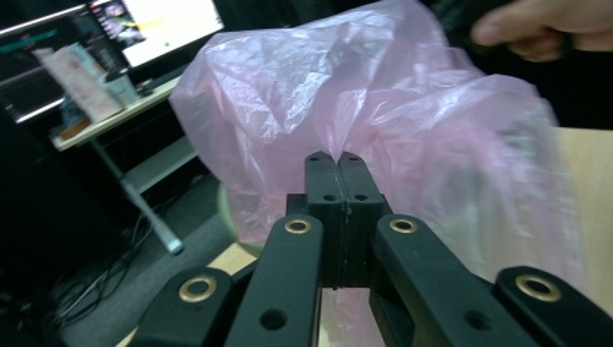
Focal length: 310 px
What is the distance between the camera and the spot at (68, 203)?
roughly 1.38 m
Compute the depth of the spot at (122, 223) in camera coordinates.
roughly 1.81 m
Depth reading at the spot at (557, 18)?
roughly 0.22 m
between the spot at (45, 81) and the spot at (234, 20) which is further from camera
the spot at (234, 20)
For this image, determine the depth of the spot at (594, 28).
roughly 0.22 m
Let me know the depth of the spot at (239, 26).
roughly 2.02 m
